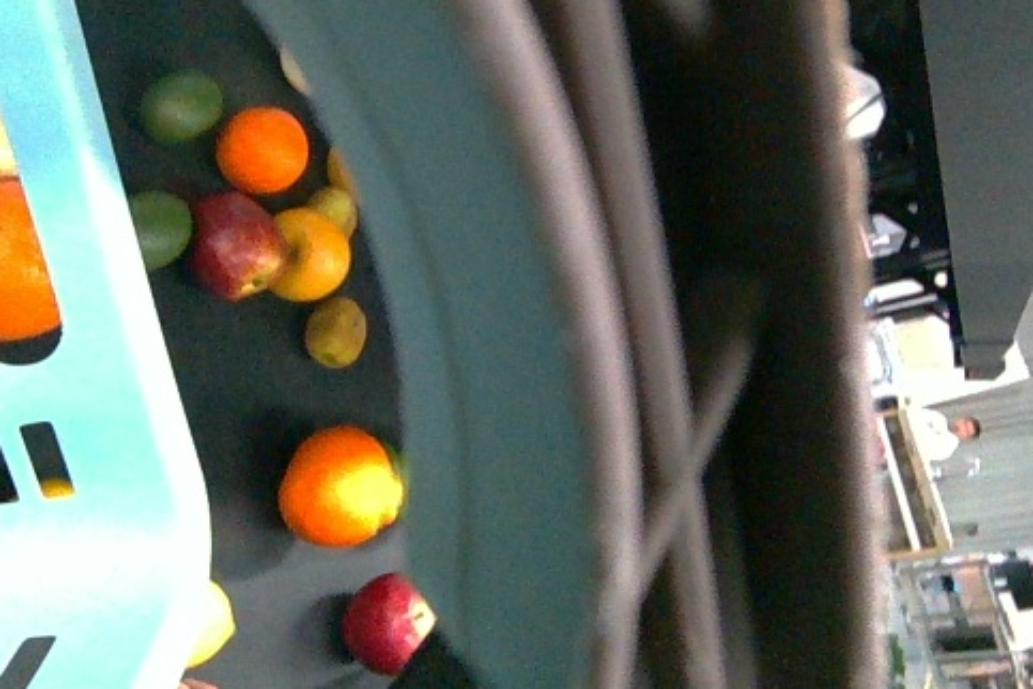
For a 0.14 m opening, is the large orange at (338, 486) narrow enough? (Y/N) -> Y.
